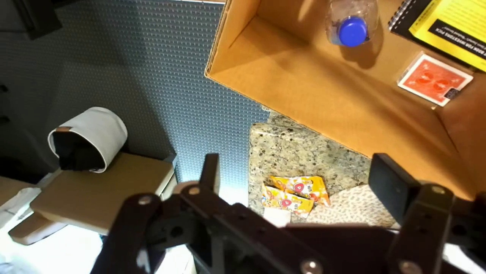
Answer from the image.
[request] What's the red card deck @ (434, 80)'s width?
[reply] 6.7 cm
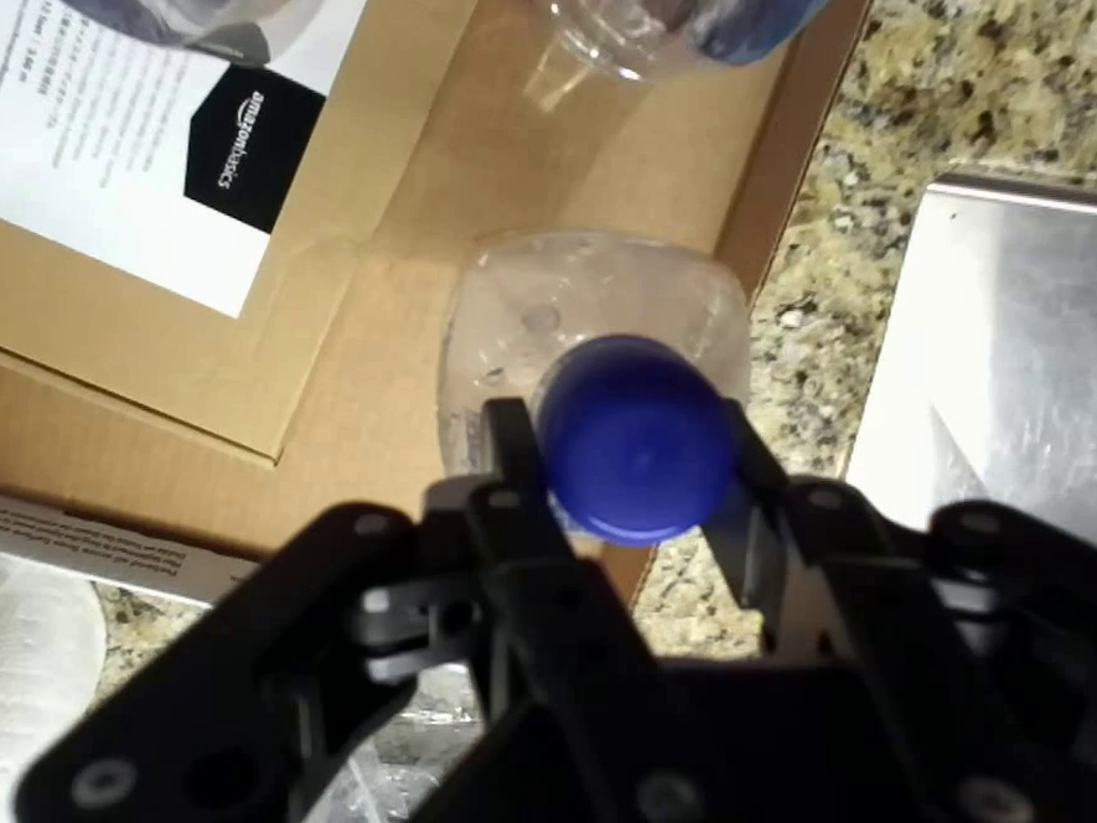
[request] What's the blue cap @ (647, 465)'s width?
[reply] 3.3 cm
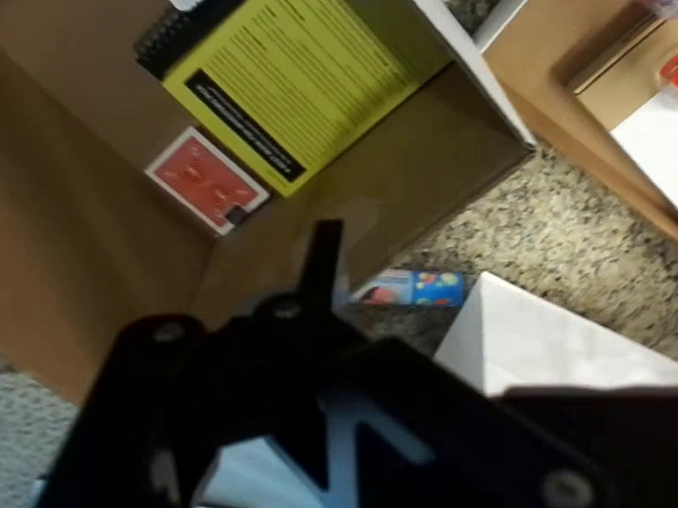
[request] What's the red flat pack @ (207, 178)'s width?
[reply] 9.1 cm
